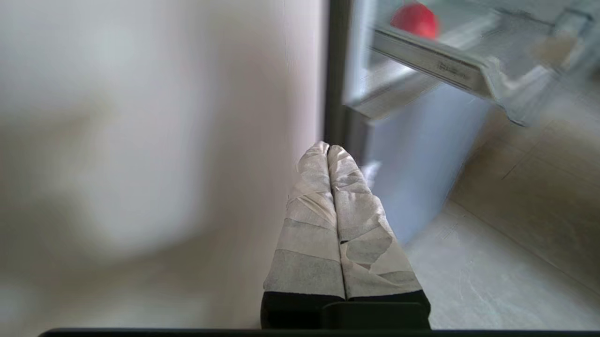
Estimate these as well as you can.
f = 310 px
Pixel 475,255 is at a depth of 121.7 cm.
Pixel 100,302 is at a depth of 44.6 cm.
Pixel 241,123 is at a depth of 43.3 cm.
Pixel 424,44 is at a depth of 45.3 cm.
